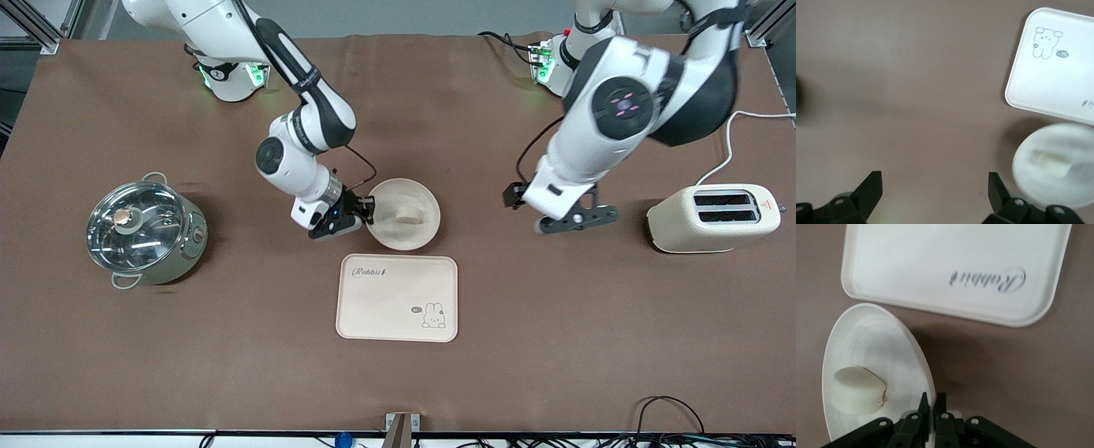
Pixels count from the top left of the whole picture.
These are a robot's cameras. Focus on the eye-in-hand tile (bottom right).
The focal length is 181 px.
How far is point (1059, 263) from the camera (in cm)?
16.8
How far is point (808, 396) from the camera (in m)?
0.361
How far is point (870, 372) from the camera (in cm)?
21.4
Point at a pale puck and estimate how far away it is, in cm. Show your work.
Pixel: (858, 389)
Edge pixels: (832, 388), (884, 393)
Size in pixels = √((884 - 832)² + (393 - 388)²) = 52 px
True size ≈ 5.4 cm
Depth = focal length × true size / size in pixels = 181 × 5.4 / 52 = 18.8 cm
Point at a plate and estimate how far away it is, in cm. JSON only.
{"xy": [875, 368], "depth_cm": 21.1}
